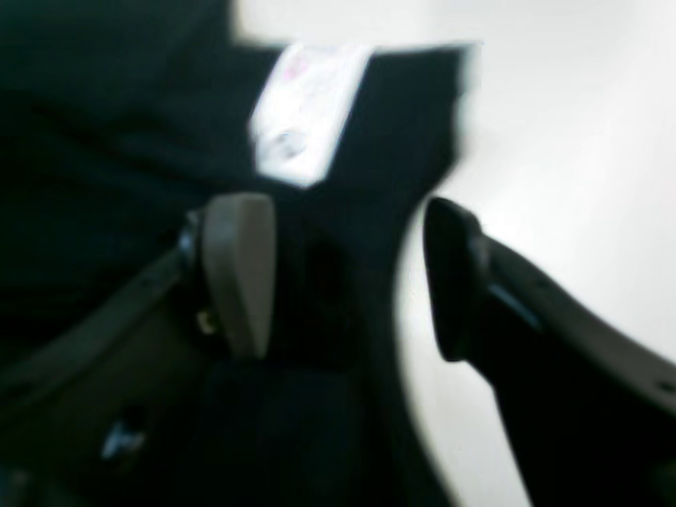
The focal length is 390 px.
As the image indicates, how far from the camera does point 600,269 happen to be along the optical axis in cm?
18.7

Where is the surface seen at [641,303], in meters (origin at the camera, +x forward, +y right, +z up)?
(0.188, 0.152, -0.025)

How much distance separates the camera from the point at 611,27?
20.8cm

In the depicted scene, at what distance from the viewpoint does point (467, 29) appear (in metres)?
0.197

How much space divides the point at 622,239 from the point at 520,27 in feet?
0.403

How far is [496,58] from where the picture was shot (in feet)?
0.640

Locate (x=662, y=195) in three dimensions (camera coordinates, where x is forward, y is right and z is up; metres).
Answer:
(0.196, 0.170, 0.030)

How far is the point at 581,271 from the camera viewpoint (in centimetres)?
18.6

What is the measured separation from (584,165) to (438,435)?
15.0 cm

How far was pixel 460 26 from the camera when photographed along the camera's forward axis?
0.197 metres

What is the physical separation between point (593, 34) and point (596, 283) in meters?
0.136

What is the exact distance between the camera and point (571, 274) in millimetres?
185

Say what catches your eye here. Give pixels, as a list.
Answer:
- tag (308,113)

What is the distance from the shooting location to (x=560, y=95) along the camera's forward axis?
19.5 centimetres

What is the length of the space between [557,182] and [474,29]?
3.54 inches
